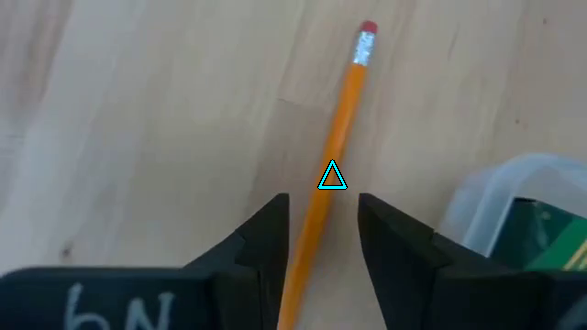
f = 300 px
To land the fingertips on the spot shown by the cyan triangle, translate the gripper 0.6cm to the right, 1.1cm up and 1.5cm forward.
